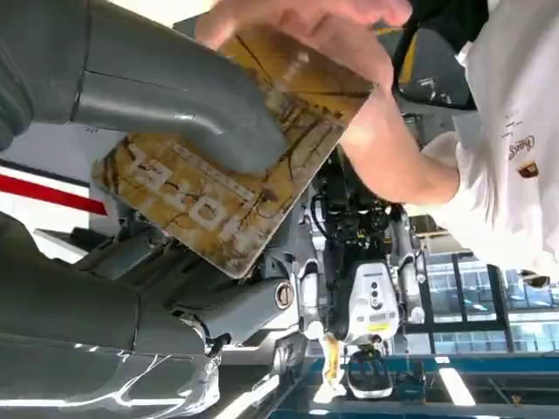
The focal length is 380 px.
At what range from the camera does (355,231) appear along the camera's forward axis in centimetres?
199.1

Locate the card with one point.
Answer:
(228, 187)

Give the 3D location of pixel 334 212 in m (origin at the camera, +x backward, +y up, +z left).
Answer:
(-2.009, -0.017, -0.287)

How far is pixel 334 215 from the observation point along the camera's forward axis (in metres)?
2.004

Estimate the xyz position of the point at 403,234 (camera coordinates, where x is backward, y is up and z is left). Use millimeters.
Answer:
(-2120, -138, -677)

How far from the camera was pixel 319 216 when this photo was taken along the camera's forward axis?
2.020m

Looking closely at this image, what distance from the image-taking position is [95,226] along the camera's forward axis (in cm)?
124.4

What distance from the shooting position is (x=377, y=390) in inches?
73.25

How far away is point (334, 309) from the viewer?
6.247 ft

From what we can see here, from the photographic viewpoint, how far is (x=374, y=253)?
2009 mm

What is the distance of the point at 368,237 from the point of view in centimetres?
202.5

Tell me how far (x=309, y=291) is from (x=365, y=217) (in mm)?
506
